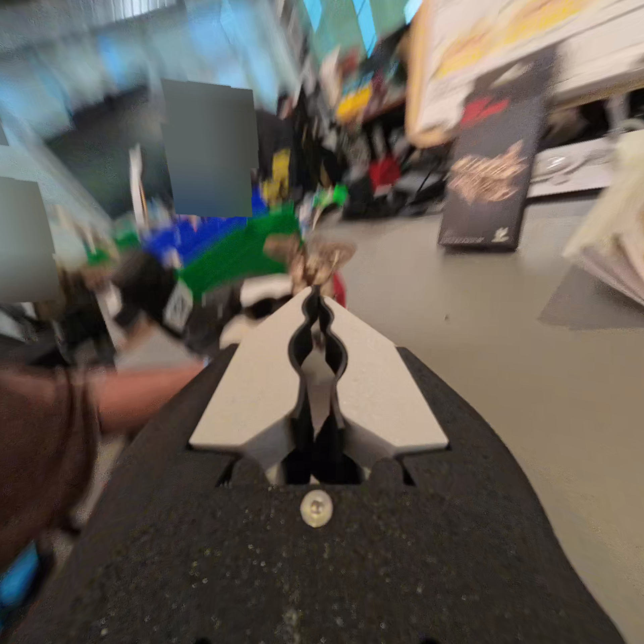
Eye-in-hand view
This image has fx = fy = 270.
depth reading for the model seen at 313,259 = 17.8 cm
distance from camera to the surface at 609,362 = 19.7 cm
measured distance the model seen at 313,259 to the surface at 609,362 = 22.7 cm
